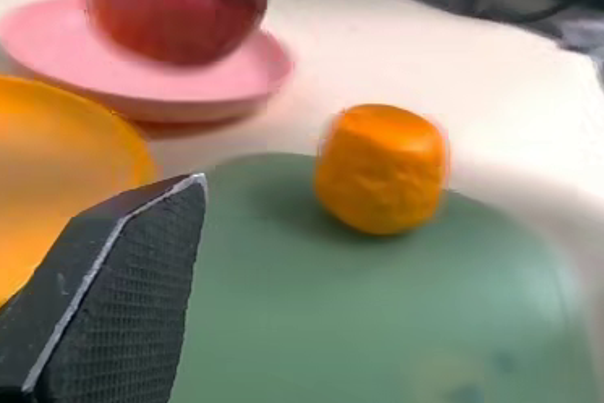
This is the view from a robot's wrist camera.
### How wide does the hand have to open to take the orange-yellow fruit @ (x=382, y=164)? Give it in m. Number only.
0.065

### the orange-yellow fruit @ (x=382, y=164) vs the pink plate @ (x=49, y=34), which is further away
pink plate

